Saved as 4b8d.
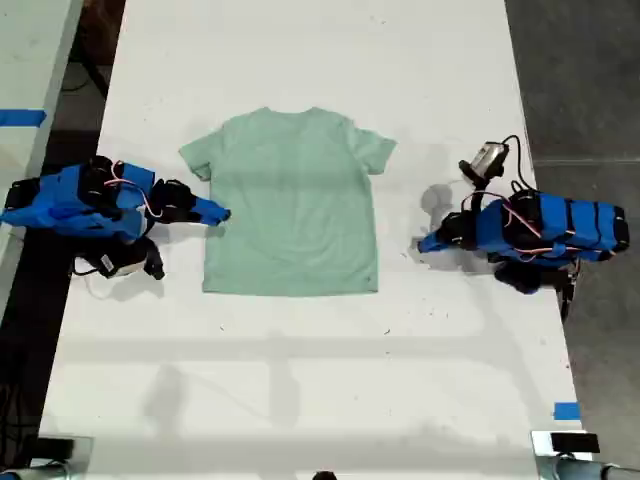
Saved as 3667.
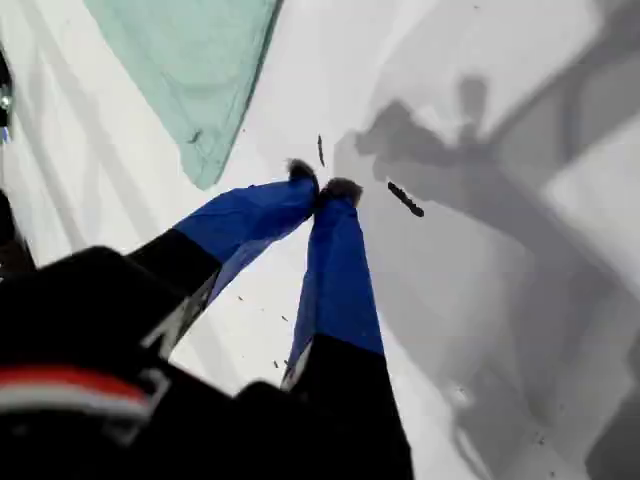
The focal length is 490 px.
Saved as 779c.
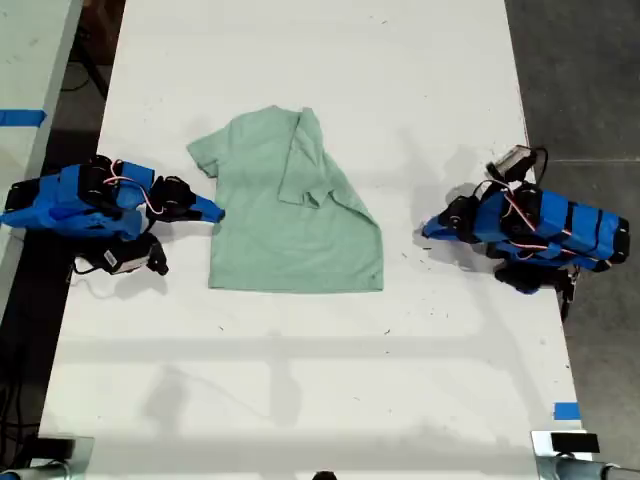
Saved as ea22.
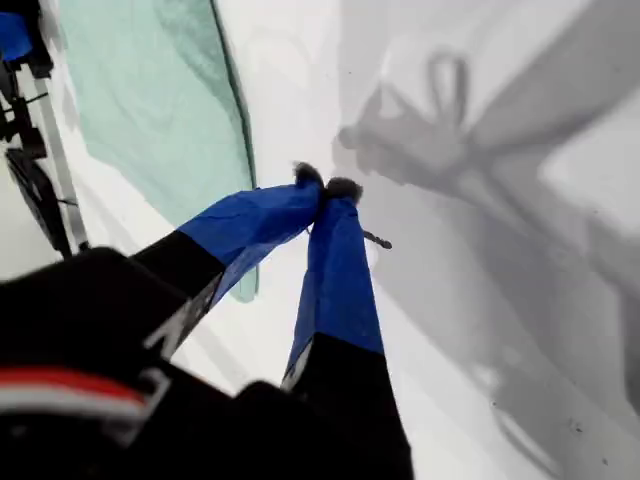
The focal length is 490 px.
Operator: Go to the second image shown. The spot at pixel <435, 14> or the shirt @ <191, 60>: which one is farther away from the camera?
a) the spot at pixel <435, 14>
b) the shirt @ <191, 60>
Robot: b) the shirt @ <191, 60>
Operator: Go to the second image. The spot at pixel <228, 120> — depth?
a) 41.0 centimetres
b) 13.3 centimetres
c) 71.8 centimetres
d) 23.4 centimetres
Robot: d) 23.4 centimetres
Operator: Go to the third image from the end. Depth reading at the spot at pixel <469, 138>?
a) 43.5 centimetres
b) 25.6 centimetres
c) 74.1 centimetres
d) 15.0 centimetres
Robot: d) 15.0 centimetres
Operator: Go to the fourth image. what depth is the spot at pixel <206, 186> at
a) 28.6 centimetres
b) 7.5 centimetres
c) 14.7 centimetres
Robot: a) 28.6 centimetres
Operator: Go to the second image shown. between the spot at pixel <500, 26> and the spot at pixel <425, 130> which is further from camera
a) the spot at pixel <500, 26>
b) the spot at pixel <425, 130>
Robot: b) the spot at pixel <425, 130>
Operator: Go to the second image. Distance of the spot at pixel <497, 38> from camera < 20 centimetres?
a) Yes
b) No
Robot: a) Yes
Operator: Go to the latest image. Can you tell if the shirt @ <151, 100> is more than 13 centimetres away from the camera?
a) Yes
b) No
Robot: a) Yes
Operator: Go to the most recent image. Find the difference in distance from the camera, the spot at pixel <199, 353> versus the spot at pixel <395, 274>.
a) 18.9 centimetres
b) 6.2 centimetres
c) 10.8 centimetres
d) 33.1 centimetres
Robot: a) 18.9 centimetres
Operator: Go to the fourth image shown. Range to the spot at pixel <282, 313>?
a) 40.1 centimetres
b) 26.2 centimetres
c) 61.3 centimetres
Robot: b) 26.2 centimetres
